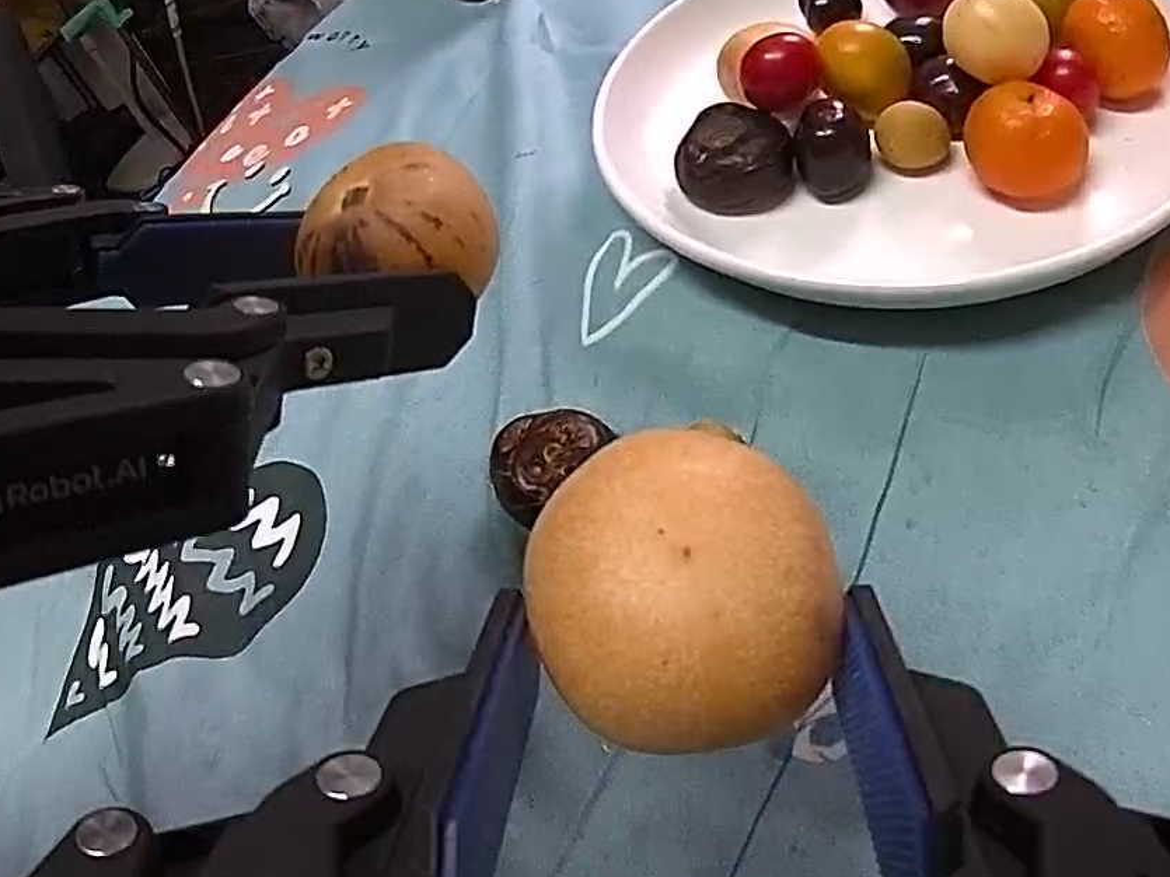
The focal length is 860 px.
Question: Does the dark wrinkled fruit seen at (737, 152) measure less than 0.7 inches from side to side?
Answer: no

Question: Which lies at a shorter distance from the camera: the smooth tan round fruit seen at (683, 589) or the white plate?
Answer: the smooth tan round fruit

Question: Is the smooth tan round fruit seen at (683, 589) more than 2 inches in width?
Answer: no

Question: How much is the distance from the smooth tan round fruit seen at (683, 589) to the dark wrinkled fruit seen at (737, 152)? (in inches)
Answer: 9 inches

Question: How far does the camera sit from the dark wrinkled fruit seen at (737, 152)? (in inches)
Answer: 12 inches

